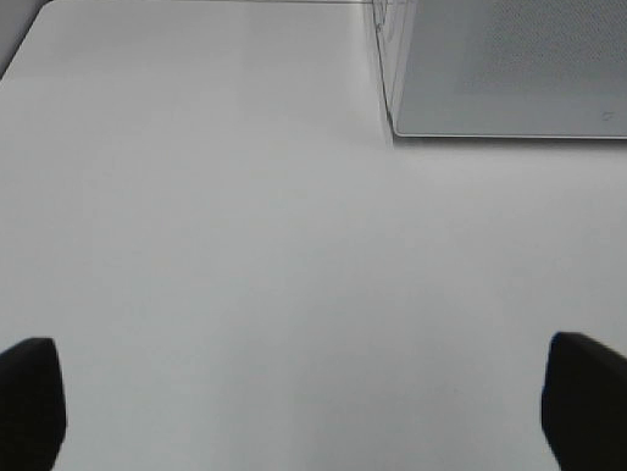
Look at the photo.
distance to the point at [550, 233] minus distance to the point at [432, 463]:
109 millimetres
distance camera to the point at [323, 164]:
491 millimetres
straight-line distance the point at [323, 164] to the point at [410, 245]:
106 millimetres
the point at [339, 466] distance to camera:
331 millimetres
the point at [537, 386] camera depth:
365 millimetres
the point at [300, 65] depth value:
584 millimetres
